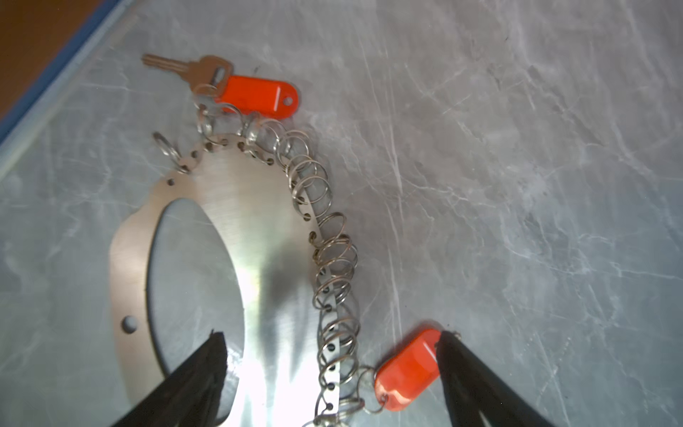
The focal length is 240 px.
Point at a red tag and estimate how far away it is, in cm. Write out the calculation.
Location: (406, 370)
Edge pixels: (397, 353), (427, 386)
Apparent size = sqrt((427 - 397)^2 + (386 - 353)^2) = 45 px
True size: about 2.3 cm
Depth = focal length * true size / apparent size = 240 * 2.3 / 45 = 12.3 cm
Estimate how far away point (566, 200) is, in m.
0.144
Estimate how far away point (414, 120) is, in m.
0.144
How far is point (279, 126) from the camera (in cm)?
14.1
